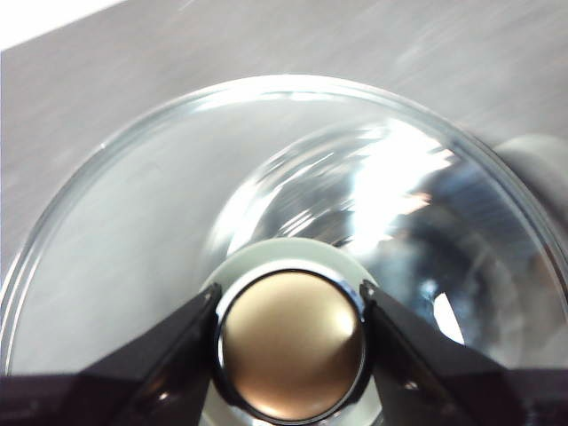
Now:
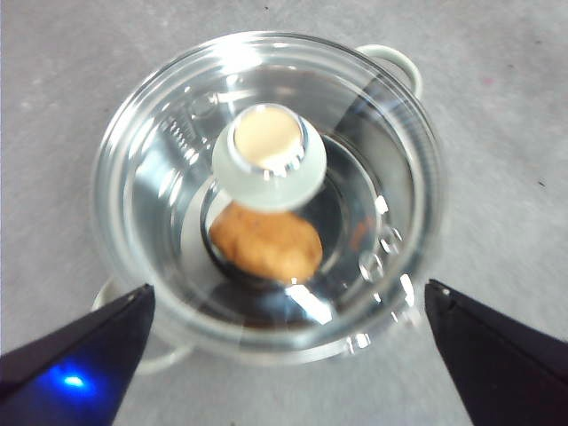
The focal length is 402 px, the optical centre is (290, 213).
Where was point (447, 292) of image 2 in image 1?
on the gripper
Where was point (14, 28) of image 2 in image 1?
[148, 62]
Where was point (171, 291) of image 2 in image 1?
hidden
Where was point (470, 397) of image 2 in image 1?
on the gripper
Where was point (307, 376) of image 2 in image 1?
out of view
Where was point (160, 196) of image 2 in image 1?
hidden
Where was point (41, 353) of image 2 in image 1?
on the gripper
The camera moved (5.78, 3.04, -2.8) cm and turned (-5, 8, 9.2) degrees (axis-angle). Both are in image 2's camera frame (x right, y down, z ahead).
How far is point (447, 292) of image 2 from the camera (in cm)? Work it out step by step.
In image 1: it moves with the camera, so can't triangulate
Depth by eye ≈ 11.9 cm
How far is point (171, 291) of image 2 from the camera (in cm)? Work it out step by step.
In image 1: hidden, so can't triangulate
Depth by eye ≈ 27.1 cm
